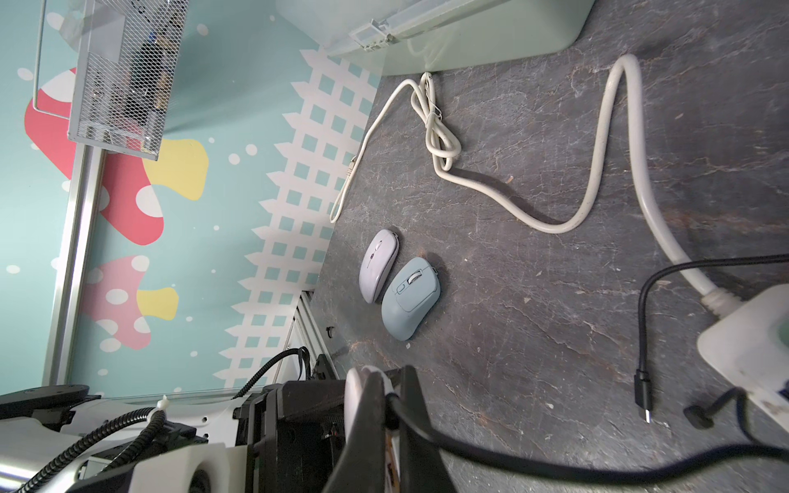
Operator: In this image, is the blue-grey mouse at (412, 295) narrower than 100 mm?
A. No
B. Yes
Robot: B.
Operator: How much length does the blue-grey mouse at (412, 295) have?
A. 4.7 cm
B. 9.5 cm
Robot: B.
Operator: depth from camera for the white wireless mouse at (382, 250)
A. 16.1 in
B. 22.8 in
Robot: A.
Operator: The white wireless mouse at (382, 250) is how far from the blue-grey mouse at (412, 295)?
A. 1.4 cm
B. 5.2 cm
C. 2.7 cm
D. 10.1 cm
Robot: D.
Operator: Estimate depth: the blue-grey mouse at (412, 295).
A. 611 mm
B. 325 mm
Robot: B.
